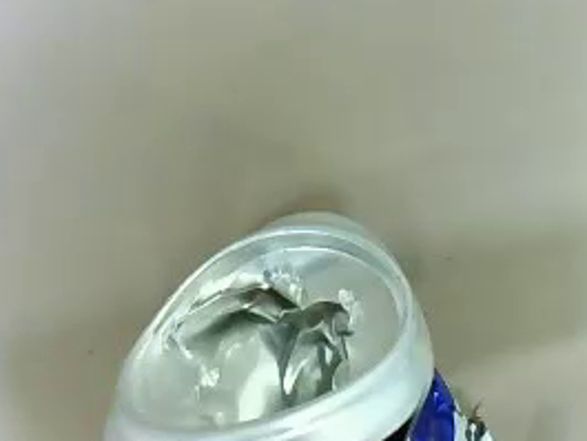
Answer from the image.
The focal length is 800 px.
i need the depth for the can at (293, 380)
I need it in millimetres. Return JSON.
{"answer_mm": 122}
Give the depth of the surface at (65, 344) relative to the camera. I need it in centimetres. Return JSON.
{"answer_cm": 14.9}
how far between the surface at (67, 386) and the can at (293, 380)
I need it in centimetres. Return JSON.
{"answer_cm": 5.4}
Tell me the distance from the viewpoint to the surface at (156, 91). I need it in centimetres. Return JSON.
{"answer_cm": 13.6}
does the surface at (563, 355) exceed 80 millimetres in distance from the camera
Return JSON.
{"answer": true}
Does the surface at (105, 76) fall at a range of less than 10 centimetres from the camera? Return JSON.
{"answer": false}
